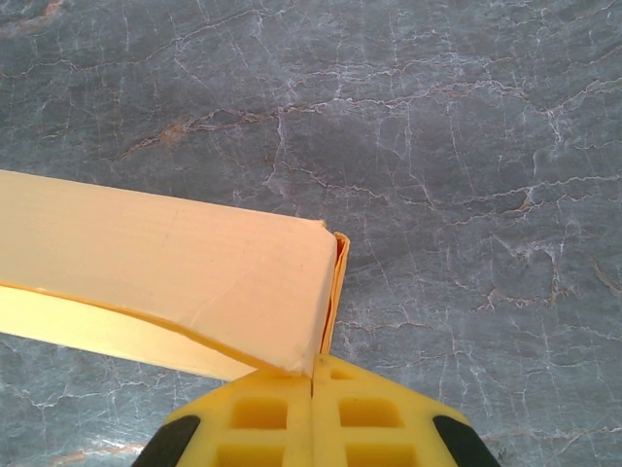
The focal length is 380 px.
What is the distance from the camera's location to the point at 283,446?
0.188 ft

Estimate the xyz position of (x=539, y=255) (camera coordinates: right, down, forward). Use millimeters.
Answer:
(116, 13, 194)

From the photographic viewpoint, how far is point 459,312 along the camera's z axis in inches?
7.59

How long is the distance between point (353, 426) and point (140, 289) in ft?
0.175

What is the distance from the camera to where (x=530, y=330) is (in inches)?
7.46

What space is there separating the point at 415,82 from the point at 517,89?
0.181ft

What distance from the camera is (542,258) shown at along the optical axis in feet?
0.635

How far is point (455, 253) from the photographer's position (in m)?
0.196

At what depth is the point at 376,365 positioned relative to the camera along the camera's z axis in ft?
0.630

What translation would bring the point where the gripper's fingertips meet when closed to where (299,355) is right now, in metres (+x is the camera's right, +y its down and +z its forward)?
(-0.003, -0.010, -0.016)

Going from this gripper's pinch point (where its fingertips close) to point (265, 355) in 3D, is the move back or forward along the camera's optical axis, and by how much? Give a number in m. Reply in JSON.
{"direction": "back", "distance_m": 0.017}

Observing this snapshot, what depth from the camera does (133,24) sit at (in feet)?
0.735

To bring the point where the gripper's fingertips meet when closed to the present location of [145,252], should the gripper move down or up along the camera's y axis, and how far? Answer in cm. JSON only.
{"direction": "up", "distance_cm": 3.0}

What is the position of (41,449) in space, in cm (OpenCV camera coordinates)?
(-14.3, 11.5, 19.7)

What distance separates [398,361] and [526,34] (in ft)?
0.626

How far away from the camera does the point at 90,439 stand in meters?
0.196

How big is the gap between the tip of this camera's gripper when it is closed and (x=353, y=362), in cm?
10.6

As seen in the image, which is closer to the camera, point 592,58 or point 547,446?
point 547,446

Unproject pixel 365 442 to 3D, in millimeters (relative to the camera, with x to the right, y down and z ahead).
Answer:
(8, 33, 58)

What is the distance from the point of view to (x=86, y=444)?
0.196 m

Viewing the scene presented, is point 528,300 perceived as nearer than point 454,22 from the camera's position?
Yes

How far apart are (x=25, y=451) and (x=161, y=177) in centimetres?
16.0

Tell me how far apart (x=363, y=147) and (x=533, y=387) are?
149 mm

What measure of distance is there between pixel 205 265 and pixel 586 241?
19.5cm

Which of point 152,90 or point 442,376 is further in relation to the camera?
point 152,90
